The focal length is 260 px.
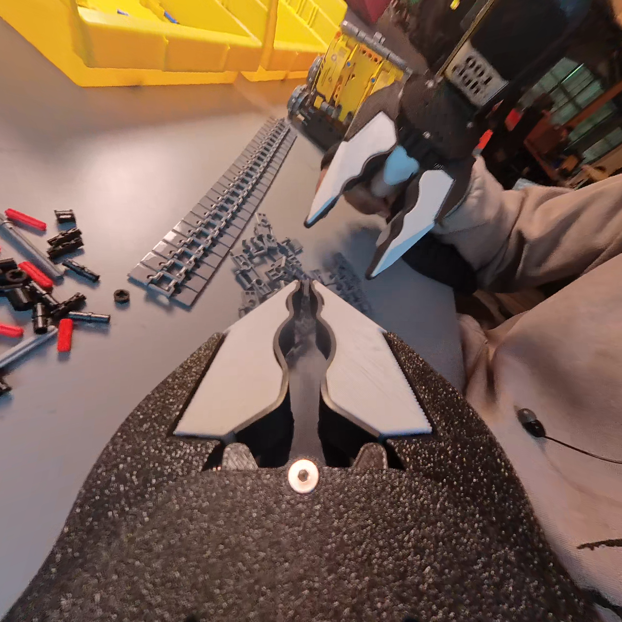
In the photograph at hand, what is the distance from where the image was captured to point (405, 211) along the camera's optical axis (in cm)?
19.1

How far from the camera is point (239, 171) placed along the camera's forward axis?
246mm

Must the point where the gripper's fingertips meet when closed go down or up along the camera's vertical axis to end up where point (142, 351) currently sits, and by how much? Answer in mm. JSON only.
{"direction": "down", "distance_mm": 36}

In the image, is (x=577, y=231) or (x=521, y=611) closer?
(x=521, y=611)

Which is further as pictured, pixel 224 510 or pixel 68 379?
pixel 68 379

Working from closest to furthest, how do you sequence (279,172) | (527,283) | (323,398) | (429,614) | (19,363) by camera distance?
(429,614), (323,398), (19,363), (279,172), (527,283)

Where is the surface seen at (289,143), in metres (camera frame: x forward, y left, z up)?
(0.321, 0.026, 0.205)

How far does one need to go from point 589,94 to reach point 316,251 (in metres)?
6.810

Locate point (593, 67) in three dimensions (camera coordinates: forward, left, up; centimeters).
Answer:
(402.9, -435.3, 375.3)

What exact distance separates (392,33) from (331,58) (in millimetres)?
1029

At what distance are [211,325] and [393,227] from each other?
148mm

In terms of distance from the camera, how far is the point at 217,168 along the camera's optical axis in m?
0.237

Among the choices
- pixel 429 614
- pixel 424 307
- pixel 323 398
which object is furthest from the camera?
pixel 424 307

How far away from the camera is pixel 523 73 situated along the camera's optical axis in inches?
6.37

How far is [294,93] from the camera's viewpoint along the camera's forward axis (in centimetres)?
33.1

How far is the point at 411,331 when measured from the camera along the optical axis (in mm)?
272

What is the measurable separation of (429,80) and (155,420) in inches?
10.86

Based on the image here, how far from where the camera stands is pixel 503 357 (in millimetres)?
272

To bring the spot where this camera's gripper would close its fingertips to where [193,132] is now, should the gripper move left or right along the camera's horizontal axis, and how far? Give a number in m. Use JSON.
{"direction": "left", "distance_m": 0.110}

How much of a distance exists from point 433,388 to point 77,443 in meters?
0.144

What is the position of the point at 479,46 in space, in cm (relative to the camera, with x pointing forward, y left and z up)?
(16.6, -10.7, 16.9)

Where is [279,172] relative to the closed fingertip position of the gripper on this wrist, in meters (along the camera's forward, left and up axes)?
(0.133, 0.035, 0.137)

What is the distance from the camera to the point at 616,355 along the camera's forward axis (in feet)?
0.661

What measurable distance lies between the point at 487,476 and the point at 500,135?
3862mm

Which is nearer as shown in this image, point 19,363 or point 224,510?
point 224,510

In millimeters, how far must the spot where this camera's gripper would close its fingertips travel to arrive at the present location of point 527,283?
364

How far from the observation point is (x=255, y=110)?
32.1 cm
